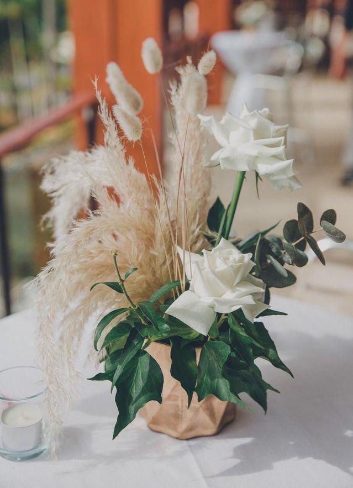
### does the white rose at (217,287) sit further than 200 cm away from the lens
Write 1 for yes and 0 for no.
0

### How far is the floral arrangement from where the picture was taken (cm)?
93.2 cm

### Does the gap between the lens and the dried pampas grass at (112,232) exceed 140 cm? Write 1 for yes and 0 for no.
0

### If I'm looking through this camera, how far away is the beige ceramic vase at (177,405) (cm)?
93.0 cm

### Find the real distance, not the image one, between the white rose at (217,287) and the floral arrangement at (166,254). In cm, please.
10.0 cm

